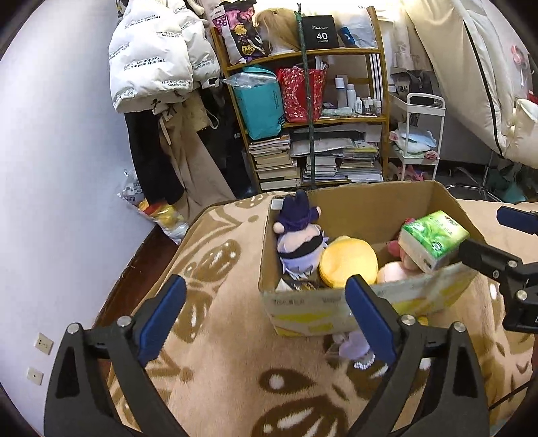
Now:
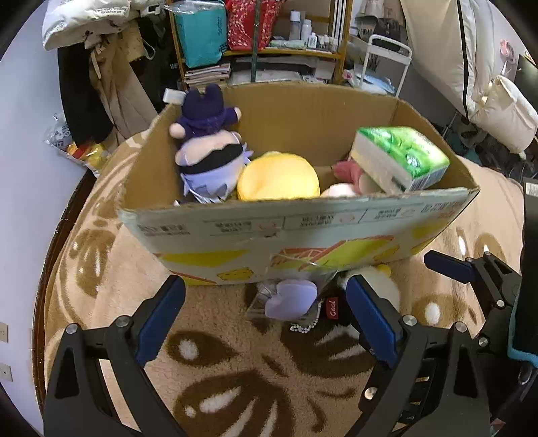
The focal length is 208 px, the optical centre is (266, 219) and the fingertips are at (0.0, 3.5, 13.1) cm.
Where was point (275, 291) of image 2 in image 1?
[347, 337]
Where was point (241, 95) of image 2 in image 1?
[320, 196]
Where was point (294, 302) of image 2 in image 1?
[358, 346]
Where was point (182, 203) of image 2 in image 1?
[285, 281]
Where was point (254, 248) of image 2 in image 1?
[339, 311]
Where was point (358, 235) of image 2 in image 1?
[402, 299]
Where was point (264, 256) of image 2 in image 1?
[342, 316]
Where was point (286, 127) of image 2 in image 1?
[353, 218]
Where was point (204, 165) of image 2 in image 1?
[297, 253]
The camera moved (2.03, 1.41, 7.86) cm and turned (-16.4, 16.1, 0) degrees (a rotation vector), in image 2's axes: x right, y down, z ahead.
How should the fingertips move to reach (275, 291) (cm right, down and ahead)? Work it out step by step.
Same point in image 1: (347, 337)
Lens distortion: too large to triangulate
Depth ≈ 14.7 cm
Right of the camera ≈ 0.6 cm
Down from the camera ≈ 5.3 cm
Offset = (right, down, depth) − fingertips = (0.6, 5.3, 14.7) − (0.0, 3.5, 13.1) = (0.6, 1.8, 1.6) cm
Is that point where the fingertips would close? no
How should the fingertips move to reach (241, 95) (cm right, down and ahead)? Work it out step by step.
Same point in image 1: (320, 196)
Lens distortion: too large to triangulate
Depth ≈ 16.7 cm
Right of the camera ≈ -2.3 cm
Down from the camera ≈ -11.4 cm
Offset = (right, down, depth) − fingertips = (-2.3, -11.4, 16.7) − (0.0, 3.5, 13.1) = (-2.3, -14.9, 3.6) cm
Is that point where the fingertips would close? no
